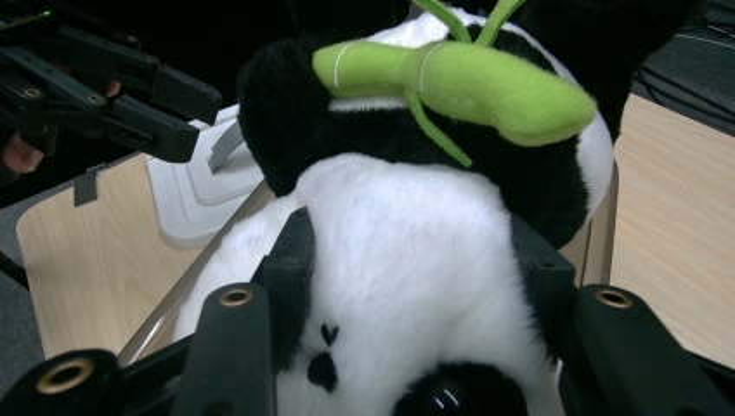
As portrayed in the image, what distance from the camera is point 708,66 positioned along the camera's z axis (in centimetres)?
147.1

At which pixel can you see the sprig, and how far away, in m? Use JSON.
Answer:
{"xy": [460, 82], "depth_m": 0.071}

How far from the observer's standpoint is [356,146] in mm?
98

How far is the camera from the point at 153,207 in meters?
0.364

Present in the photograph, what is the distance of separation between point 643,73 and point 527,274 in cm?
182.8

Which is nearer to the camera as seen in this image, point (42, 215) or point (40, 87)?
point (40, 87)

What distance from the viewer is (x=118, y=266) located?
1.068ft

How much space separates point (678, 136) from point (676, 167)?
49 millimetres

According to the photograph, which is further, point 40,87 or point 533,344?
point 40,87

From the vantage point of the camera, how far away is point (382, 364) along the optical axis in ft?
0.233

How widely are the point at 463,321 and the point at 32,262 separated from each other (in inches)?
16.17

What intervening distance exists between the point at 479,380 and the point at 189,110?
9.32 inches

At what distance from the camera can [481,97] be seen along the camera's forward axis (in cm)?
6.8

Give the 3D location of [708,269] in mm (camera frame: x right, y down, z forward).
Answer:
(264, 48, 290)

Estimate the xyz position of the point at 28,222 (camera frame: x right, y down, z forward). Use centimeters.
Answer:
(-32.8, 1.5, 36.3)

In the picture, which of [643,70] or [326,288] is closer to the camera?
[326,288]

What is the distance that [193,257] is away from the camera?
0.325m

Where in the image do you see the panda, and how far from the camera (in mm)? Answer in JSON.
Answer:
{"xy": [408, 252], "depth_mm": 77}

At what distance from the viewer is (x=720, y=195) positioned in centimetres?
33.2
